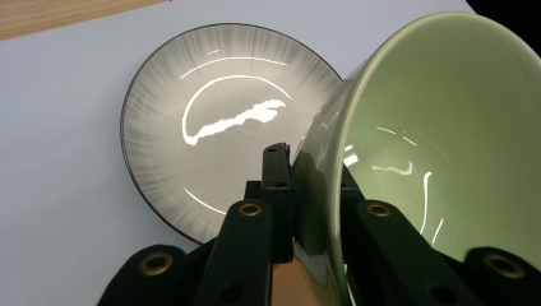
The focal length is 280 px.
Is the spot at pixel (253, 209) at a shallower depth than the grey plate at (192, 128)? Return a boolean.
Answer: true
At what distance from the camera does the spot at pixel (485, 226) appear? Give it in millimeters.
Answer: About 172 mm.
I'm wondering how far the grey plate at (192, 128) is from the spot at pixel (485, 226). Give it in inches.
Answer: They're about 9.7 in apart.
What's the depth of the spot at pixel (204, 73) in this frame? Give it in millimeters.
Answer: 293 mm.
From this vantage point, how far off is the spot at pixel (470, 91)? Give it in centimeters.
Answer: 16.2 cm, roughly.
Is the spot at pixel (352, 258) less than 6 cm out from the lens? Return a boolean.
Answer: false
